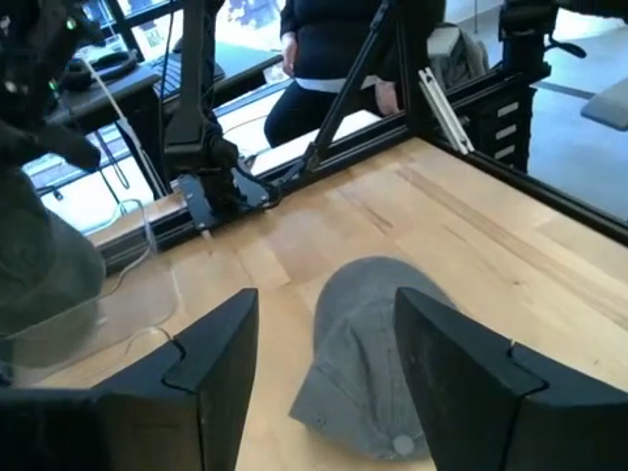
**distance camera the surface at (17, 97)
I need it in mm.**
The surface at (17, 97) sits 367 millimetres from the camera.

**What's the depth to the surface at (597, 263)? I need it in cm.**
The range from the camera to the surface at (597, 263) is 47.5 centimetres.

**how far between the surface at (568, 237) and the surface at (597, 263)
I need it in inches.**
Straight-line distance, the surface at (568, 237) to the surface at (597, 263): 1.9 inches.

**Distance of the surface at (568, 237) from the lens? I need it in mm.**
Relative to the camera, the surface at (568, 237) sits at a depth of 512 millimetres.

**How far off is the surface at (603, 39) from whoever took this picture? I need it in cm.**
Looking through the camera, the surface at (603, 39) is about 291.9 centimetres away.

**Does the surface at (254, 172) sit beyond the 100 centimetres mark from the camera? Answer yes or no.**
No.

